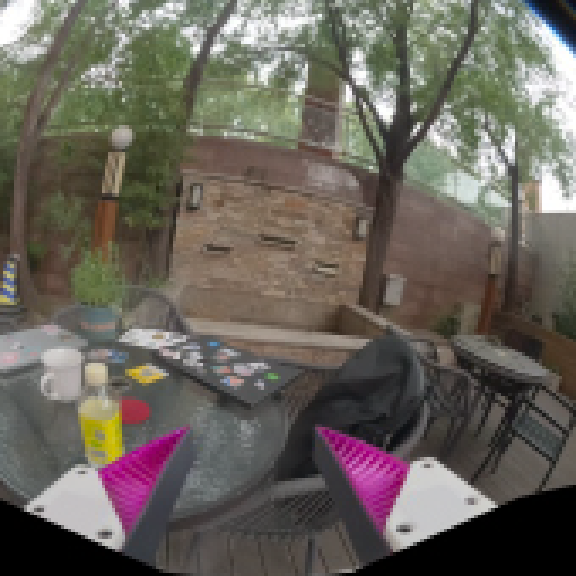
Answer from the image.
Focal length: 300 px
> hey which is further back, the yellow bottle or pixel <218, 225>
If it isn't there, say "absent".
pixel <218, 225>
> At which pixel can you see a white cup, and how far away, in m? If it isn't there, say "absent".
<62, 371>, 0.43 metres
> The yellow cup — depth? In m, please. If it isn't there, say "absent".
absent
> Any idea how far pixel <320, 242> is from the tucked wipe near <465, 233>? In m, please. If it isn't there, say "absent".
absent
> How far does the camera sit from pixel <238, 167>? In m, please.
approx. 3.36 metres
